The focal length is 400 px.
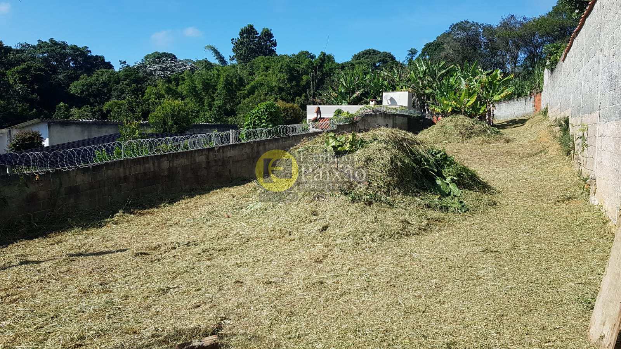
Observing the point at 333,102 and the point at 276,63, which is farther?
the point at 276,63

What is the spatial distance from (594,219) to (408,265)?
3.17 meters

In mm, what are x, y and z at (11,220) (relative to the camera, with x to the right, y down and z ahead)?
(-4143, 638, 5605)

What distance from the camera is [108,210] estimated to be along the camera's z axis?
22.1ft

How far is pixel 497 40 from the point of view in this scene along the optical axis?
42.8 metres

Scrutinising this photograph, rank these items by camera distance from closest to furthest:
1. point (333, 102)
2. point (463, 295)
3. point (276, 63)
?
point (463, 295), point (333, 102), point (276, 63)

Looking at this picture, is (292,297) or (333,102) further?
(333,102)

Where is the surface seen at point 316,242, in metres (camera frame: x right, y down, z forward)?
(0.08, 0.87, 5.16)

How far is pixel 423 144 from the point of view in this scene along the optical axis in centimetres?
796

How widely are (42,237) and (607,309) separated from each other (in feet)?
20.8

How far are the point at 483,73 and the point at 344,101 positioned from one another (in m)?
8.70

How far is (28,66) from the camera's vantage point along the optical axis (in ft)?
97.9

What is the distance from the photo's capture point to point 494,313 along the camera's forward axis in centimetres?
331

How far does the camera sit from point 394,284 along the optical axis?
391 cm

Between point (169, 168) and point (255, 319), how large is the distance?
18.3 feet

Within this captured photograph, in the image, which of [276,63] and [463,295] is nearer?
[463,295]

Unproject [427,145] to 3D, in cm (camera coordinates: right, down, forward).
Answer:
(235, -59, 814)

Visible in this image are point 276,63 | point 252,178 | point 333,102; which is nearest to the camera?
point 252,178

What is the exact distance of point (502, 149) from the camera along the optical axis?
1267cm

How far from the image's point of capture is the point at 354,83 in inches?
1048

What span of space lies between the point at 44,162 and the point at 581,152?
9.27 m

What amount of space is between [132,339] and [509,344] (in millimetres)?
2764

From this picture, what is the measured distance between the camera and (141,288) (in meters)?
3.91
